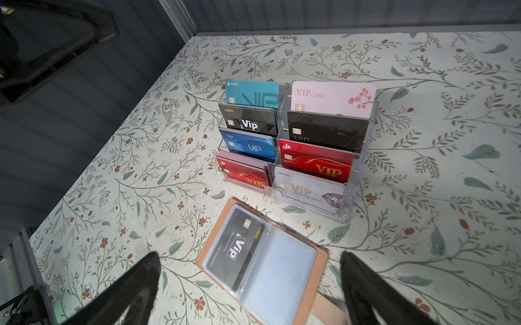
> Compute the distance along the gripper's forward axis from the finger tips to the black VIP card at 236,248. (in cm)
about 11.4 cm
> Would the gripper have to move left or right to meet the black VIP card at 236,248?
left
